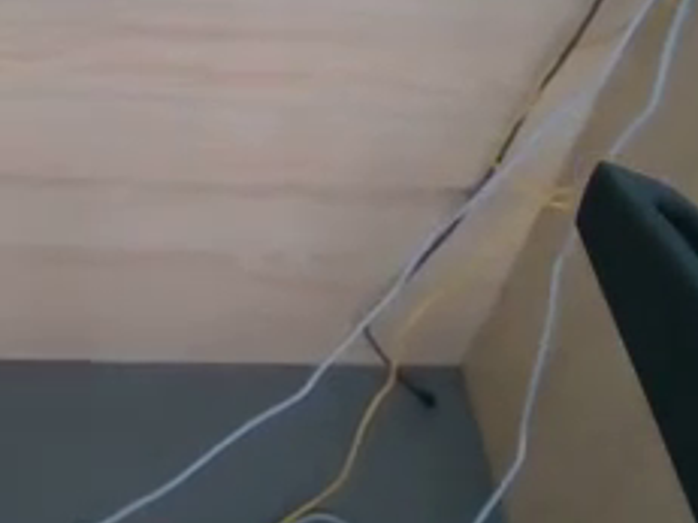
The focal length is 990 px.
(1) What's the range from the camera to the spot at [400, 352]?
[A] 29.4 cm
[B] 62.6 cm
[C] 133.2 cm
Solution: [C]
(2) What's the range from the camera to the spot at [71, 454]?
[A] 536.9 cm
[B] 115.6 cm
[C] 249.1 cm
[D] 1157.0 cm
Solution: [B]
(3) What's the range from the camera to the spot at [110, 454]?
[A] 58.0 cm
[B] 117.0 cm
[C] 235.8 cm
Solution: [B]
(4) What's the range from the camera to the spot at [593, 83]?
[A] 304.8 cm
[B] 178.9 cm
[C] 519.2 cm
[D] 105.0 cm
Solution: [D]
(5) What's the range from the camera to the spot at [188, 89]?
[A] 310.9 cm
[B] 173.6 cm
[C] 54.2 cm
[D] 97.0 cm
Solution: [D]
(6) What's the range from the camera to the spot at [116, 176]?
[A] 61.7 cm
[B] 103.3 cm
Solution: [B]
